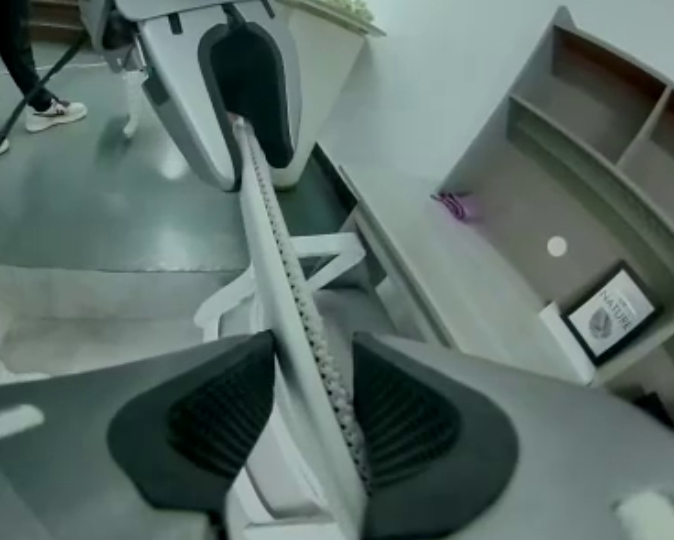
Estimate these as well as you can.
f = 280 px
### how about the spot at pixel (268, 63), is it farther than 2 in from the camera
yes

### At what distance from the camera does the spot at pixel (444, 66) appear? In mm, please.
778 mm

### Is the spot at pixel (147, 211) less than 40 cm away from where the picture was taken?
no

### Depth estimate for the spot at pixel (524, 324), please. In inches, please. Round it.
22 in

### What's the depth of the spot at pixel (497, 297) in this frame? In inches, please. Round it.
22 in

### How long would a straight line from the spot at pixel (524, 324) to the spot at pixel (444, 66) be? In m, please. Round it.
0.86 m

